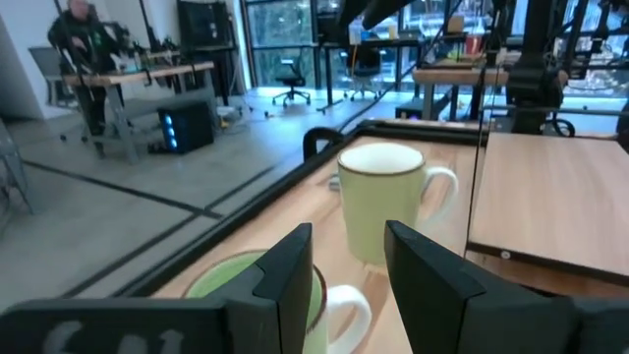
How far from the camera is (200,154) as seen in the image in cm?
340.8

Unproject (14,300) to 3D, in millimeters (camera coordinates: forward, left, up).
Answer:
(1559, 1500, -594)

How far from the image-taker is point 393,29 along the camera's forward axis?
4246 mm

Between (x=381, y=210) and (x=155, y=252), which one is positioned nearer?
(x=381, y=210)

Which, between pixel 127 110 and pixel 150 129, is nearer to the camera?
pixel 127 110

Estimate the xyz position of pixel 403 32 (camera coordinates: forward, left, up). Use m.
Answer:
(4.206, -1.139, 1.958)

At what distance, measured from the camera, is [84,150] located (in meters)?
3.73

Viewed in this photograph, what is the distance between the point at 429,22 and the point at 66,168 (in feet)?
14.79

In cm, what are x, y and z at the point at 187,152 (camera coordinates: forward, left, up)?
(349.2, 143.7, 30.1)

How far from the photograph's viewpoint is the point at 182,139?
11.160 feet

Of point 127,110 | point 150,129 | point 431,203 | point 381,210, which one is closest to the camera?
point 381,210

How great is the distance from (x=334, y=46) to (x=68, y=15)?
10.000ft

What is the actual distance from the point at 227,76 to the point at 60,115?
2665 millimetres

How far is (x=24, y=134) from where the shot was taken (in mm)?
4572

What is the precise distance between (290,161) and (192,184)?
35.75 inches

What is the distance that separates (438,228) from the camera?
425mm

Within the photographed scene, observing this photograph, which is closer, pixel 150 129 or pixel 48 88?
pixel 150 129

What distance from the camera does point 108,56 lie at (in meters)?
3.10

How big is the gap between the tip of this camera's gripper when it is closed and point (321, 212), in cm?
37.3

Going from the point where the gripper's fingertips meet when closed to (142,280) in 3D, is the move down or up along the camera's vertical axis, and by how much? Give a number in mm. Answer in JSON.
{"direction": "down", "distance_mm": 91}

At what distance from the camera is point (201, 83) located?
3.88 m

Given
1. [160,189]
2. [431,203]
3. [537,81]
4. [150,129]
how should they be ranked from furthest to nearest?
1. [150,129]
2. [160,189]
3. [537,81]
4. [431,203]

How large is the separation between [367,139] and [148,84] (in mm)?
3157

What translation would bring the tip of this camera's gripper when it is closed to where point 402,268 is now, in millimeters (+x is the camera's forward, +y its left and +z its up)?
(-22, -13, -5)

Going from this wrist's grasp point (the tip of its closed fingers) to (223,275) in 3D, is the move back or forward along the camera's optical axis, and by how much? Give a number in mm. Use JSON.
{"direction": "forward", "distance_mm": 107}

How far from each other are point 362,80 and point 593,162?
15.382ft

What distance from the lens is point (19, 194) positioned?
2.57m
